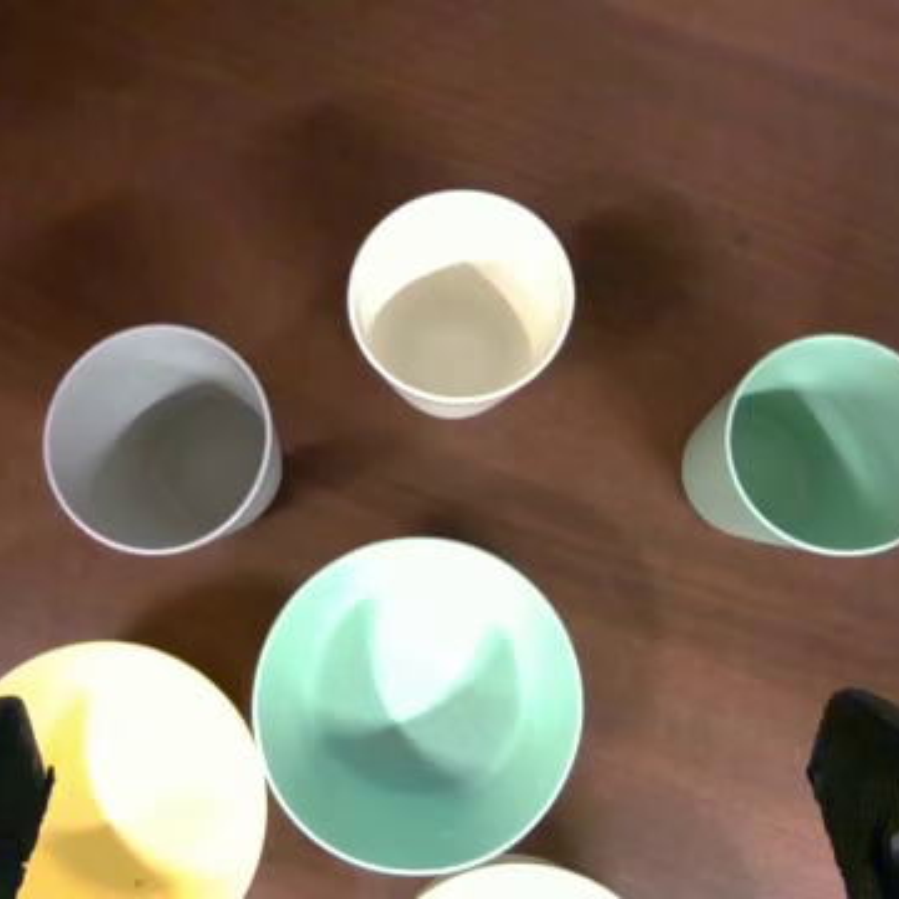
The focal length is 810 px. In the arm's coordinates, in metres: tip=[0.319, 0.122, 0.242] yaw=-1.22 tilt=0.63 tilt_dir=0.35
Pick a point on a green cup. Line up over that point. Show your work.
Green cup: at (420, 695)
Spot straight below the gripper: (431, 635)
Error right in the picture ≈ -0.005 m
Error up in the picture ≈ -0.025 m
Picture right, in the arm's axes = (cos(yaw), sin(yaw)) = (cos(-1.22), sin(-1.22)) = (0.344, -0.939)
Picture up, in the arm's axes = (-sin(yaw), cos(yaw)) = (0.939, 0.344)
Move = error right · picture right + error up · picture up = -0.005 · (0.344, -0.939) + (-0.025) · (0.939, 0.344) = (-0.025, -0.004) m
Target = tip + move = (0.319, 0.122) + (-0.025, -0.004) = (0.294, 0.118) m
Length of the move = √((-0.025)² + (-0.004)²) = 0.025 m
Lined up before the move (within 0.02 m)? 0.025 ≥ 0.02, so no
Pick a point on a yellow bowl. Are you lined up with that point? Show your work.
Yellow bowl: at (153, 822)
Spot straight below the gripper: (431, 635)
Error right in the picture ≈ -0.113 m
Error up in the picture ≈ -0.077 m
Picture right, in the arm's axes = (cos(yaw), sin(yaw)) = (cos(-1.22), sin(-1.22)) = (0.344, -0.939)
Picture up, in the arm's axes = (-sin(yaw), cos(yaw)) = (0.939, 0.344)
Move = error right · picture right + error up · picture up = -0.113 · (0.344, -0.939) + (-0.077) · (0.939, 0.344) = (-0.111, 0.080) m
Target = tip + move = (0.319, 0.122) + (-0.111, 0.080) = (0.208, 0.202) m
Length of the move = √((-0.111)² + 0.080²) = 0.137 m
Lined up (within 0.02 m)? 0.137 ≥ 0.02, so no
